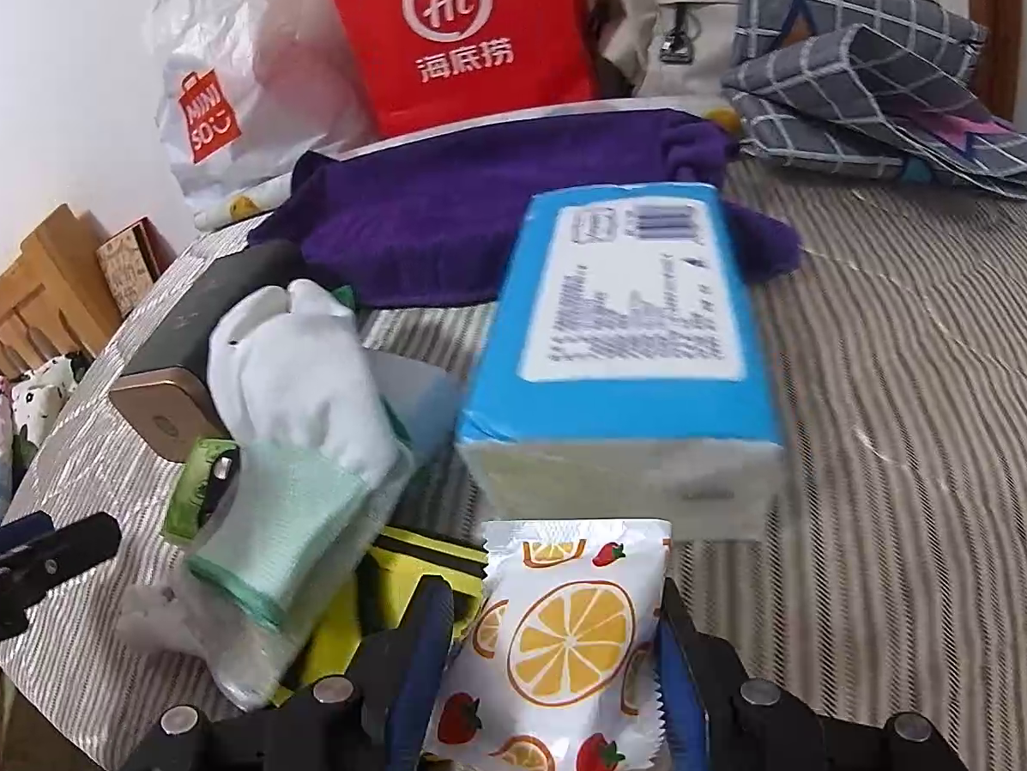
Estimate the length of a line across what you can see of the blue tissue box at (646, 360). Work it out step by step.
Actual span ≈ 8.5 cm
Edges: (479, 363), (763, 359)
Apparent span = √((763 - 479)² + (363 - 359)²) = 284 px
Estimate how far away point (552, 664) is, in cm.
9.6
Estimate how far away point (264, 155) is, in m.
0.438
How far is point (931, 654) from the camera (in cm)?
13.4
